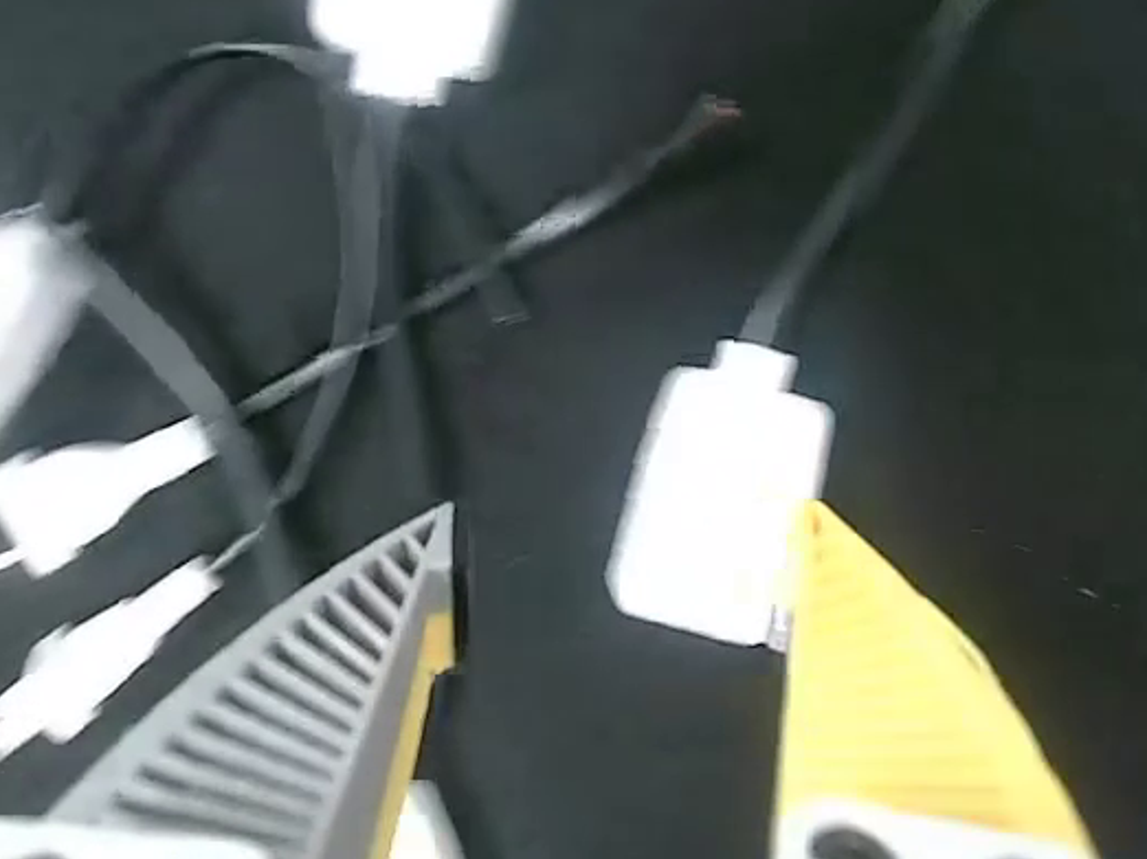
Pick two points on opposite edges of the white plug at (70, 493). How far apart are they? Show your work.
Physical size ≈ 1.9 cm
Endpoints: (45, 455), (98, 534)
Size in pixels = √((98 - 45)² + (534 - 455)²) = 95 px
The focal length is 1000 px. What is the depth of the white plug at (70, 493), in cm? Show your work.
Depth = focal length × physical size / size in pixels = 1000 × 1.9 / 95 = 20.0 cm
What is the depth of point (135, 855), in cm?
7.3
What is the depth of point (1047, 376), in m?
0.21
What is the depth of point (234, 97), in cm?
20.2
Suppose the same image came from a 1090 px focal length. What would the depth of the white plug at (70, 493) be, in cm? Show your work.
Depth = focal length × physical size / size in pixels = 1090 × 1.9 / 95 = 21.8 cm
